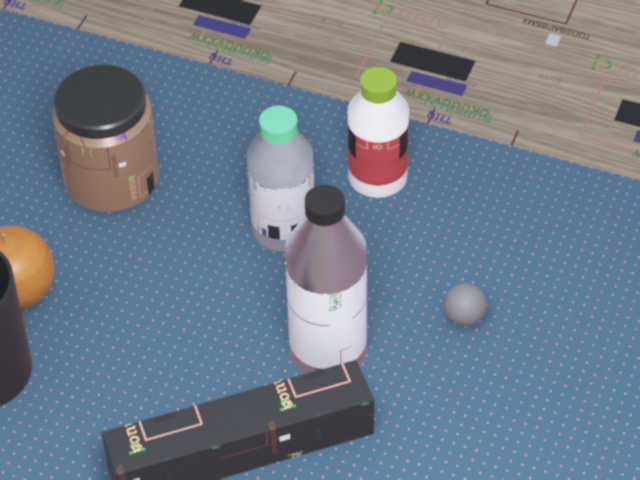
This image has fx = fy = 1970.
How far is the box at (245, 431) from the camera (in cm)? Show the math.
Real size ≈ 20.7 cm
Opposite edges: (109, 470), (371, 395)
Size in the image = √((371 − 109)² + (470 − 395)²) = 273 px
Depth = focal length × real size / size in the image = 1970 × 20.7 / 273 = 149.4 cm
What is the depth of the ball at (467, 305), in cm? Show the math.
Real size ≈ 3.4 cm
Opposite edges: (444, 305), (486, 305)
Size in the image = 486 − 444 = 42 px
Depth = focal length × real size / size in the image = 1970 × 3.4 / 42 = 159.5 cm
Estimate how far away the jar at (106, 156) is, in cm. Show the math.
Real size ≈ 12.5 cm
Opposite edges: (96, 65), (113, 210)
Size in the image = √((113 − 96)² + (210 − 65)²) = 146 px
Depth = focal length × real size / size in the image = 1970 × 12.5 / 146 = 168.7 cm
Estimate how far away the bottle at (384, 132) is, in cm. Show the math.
Real size ≈ 5.0 cm
Opposite edges: (348, 132), (407, 132)
Size in the image = 407 − 348 = 59 px
Depth = focal length × real size / size in the image = 1970 × 5.0 / 59 = 166.9 cm
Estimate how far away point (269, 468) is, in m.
1.52
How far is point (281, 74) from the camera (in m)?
3.07
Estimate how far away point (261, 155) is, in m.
1.59
